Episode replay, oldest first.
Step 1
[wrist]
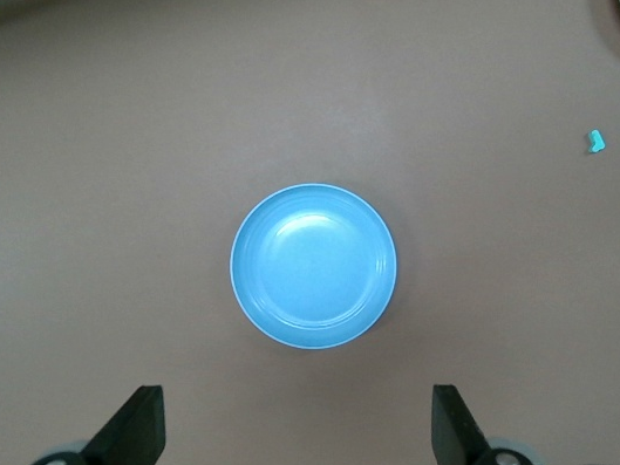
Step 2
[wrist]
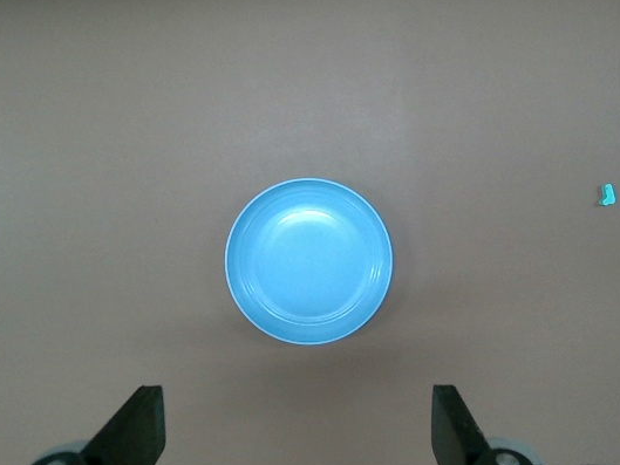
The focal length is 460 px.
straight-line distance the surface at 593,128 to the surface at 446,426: 55.0 cm
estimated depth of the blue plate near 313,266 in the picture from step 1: 55.8 cm
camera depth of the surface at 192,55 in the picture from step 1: 56.0 cm
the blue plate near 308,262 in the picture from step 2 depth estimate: 55.6 cm
